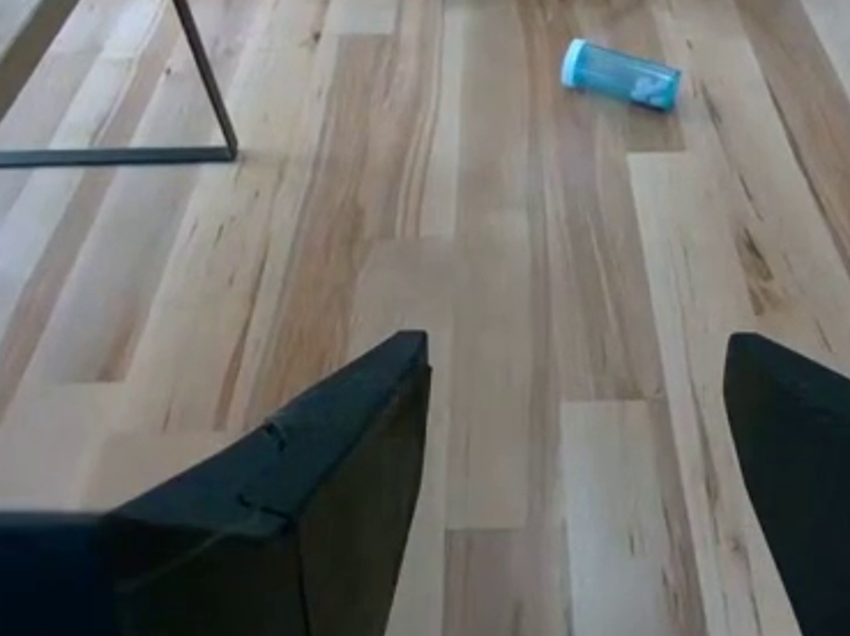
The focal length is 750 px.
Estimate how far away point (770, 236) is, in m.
0.354
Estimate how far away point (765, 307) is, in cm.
32.8
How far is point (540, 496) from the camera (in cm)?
27.4
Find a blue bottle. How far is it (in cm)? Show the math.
Location: (602, 70)
Opposite edges: (564, 60), (678, 89)
Size in pixels = √((678 − 564)² + (89 − 60)²) = 118 px
True size ≈ 6.4 cm
Depth = focal length × true size ÷ size in pixels = 750 × 6.4 ÷ 118 = 40.7 cm
